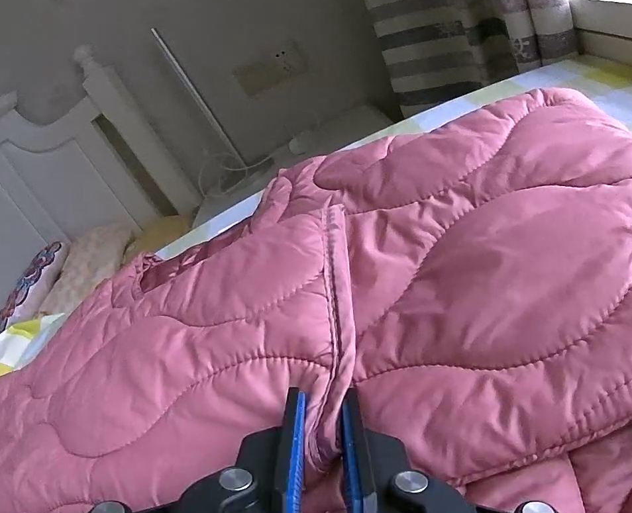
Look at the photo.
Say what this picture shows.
A gripper with blue-lined jaws is at the edge of a pink quilted garment spread out on a bed.

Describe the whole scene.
A pink quilted garment lies across a bed with a checked sheet, and a black gripper with blue inner strips reaches in from the bottom. A white headboard and several pillows are on the left, with a plain grey wall behind. A striped curtain hangs near a window at the top right, and a slim pale rod stands beside a bedside surface.

what depth is the large pink quilted jacket at pixel (484, 289) at
Tell me briefly.
5.0 in.

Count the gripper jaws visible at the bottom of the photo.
Two jaws

